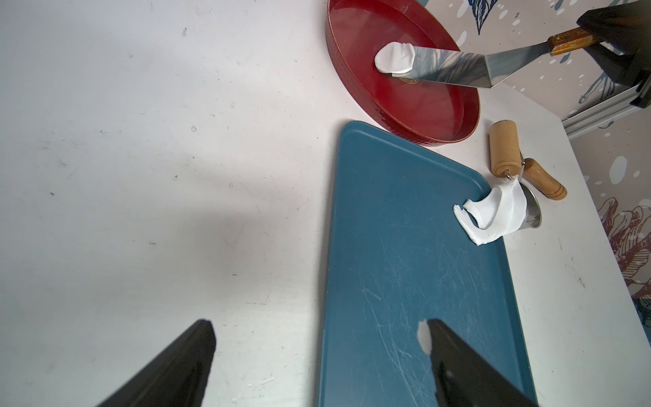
Which one's closer to my fingers, the dark blue rectangular board seen at <410, 272> or the round red plate seen at <428, 112>? -> dark blue rectangular board
